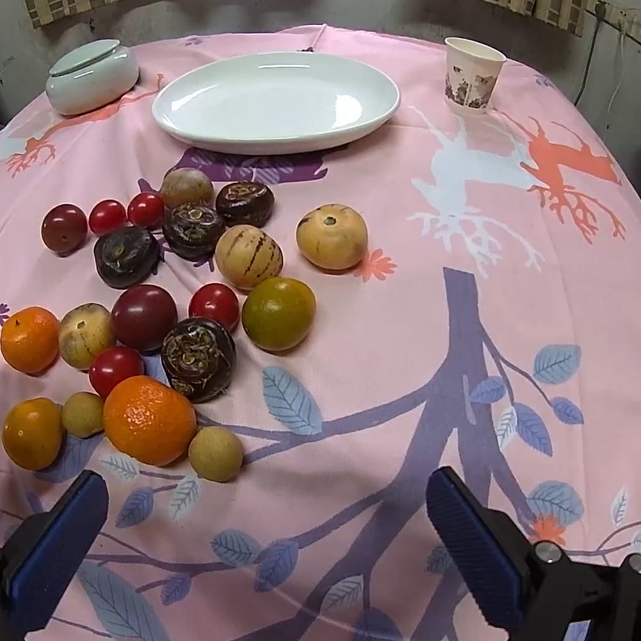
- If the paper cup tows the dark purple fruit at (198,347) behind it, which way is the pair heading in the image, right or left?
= right
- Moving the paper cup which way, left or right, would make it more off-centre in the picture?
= right
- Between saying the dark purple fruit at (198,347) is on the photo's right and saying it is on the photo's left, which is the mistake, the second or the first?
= the first
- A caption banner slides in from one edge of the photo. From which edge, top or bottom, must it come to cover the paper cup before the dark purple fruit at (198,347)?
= top
